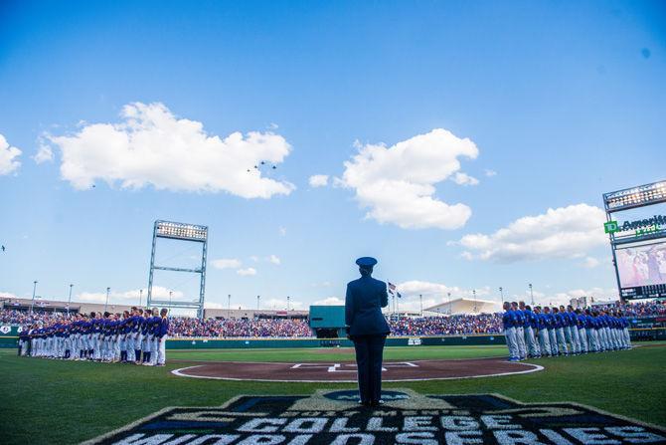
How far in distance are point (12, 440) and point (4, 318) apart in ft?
208

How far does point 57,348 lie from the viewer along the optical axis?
72.2ft

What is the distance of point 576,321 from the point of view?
60.2ft

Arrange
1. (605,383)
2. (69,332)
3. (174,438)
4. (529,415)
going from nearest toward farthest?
(174,438) → (529,415) → (605,383) → (69,332)

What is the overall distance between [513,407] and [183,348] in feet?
127

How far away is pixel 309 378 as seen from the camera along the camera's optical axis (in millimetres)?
9594

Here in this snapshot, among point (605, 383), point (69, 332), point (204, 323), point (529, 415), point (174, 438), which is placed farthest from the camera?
point (204, 323)

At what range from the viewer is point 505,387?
7223 millimetres

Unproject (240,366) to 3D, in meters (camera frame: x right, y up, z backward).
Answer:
(-3.28, -5.09, -14.61)

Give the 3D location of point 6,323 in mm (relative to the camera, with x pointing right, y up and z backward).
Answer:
(-38684, -11894, -49031)

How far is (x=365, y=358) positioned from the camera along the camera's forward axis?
19.4ft

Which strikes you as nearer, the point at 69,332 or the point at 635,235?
the point at 69,332

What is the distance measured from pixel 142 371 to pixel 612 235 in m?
50.6

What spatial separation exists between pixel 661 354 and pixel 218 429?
17.3 meters

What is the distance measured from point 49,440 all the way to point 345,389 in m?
4.62

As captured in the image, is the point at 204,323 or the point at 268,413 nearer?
the point at 268,413

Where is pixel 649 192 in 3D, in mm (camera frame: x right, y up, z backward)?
(35212, 3317, -46031)

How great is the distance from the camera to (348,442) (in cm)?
371

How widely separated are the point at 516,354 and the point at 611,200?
42.9m

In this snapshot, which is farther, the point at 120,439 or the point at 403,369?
the point at 403,369

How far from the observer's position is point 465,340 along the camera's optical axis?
136 feet

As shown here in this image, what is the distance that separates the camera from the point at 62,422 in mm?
4809

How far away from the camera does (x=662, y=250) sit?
4344cm
